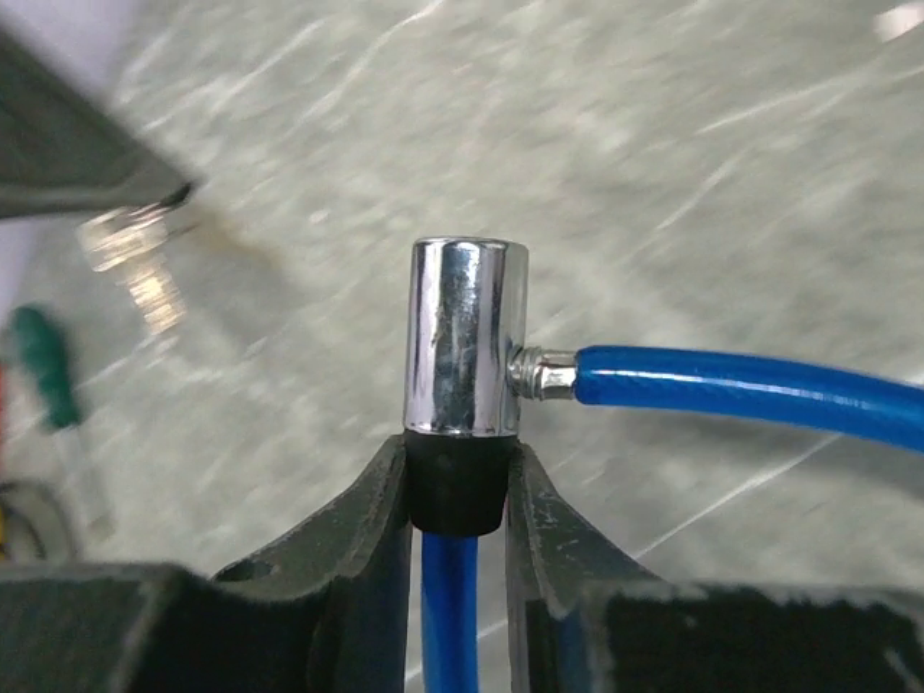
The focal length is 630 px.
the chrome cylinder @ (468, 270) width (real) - 2.2 centimetres.
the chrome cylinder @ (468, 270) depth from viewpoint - 11.7 centimetres.
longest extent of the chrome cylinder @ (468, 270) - 3.7 centimetres.
